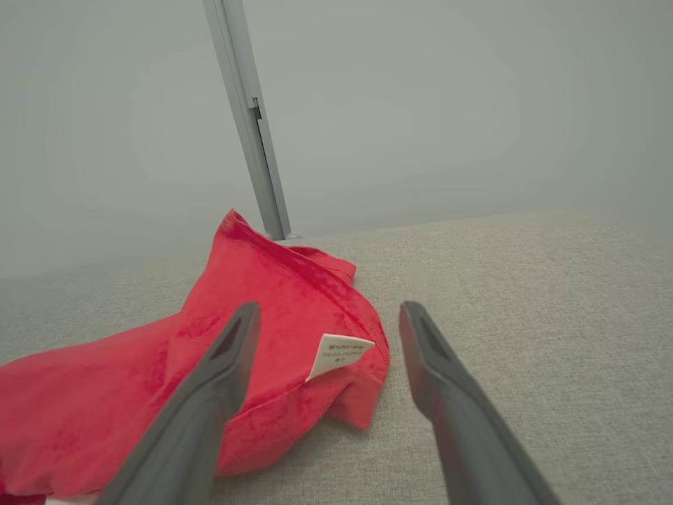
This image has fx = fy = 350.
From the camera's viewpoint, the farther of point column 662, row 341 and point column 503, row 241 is point column 503, row 241.
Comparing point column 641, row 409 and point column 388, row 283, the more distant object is point column 388, row 283.
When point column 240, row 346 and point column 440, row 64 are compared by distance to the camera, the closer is point column 240, row 346.
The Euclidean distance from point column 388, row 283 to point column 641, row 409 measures 18.8 centimetres.
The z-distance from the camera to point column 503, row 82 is 60.5 centimetres.
